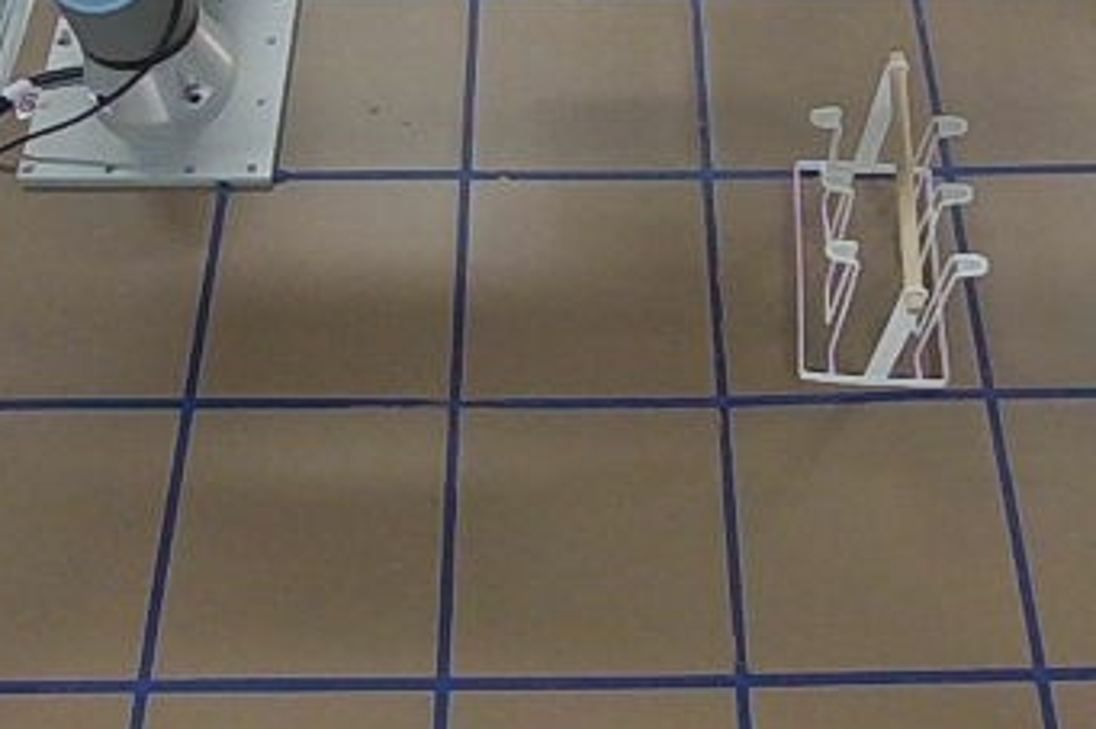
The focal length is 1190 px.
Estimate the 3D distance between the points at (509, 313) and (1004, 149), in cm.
52.3
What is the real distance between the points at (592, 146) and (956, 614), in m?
0.546
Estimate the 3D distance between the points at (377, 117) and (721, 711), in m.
0.654
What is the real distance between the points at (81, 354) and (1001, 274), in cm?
85.8
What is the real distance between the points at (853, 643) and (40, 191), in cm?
87.0
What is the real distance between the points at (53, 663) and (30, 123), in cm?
53.7
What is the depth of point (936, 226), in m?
1.139
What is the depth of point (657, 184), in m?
1.174
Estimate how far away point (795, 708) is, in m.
0.933
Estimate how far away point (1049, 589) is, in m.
0.975
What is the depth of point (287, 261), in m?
1.132
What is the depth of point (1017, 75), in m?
1.228
